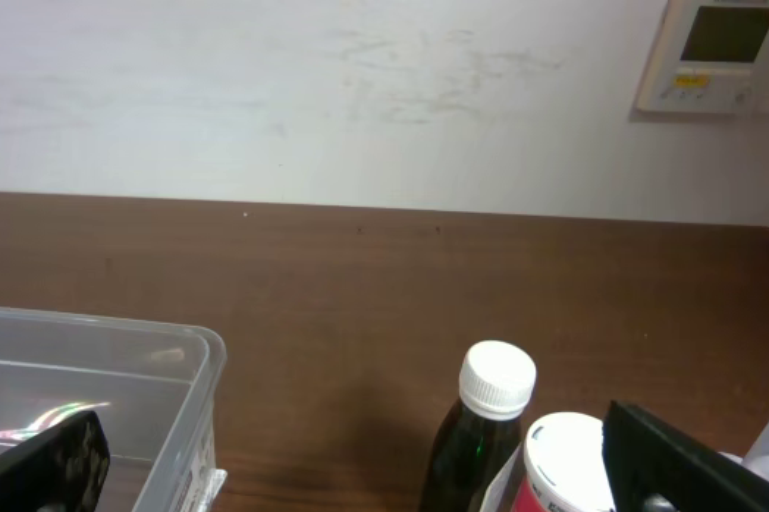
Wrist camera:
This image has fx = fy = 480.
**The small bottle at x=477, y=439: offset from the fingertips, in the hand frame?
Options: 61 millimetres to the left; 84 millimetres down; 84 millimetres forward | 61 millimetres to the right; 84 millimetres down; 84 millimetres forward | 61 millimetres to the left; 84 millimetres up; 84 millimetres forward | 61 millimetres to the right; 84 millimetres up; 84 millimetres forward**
61 millimetres to the right; 84 millimetres down; 84 millimetres forward

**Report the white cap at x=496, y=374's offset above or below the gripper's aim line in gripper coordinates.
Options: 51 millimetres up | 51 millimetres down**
51 millimetres down

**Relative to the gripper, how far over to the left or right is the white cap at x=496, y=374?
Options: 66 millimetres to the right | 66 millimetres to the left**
66 millimetres to the right

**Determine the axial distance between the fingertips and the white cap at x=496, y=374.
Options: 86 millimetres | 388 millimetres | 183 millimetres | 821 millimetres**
86 millimetres

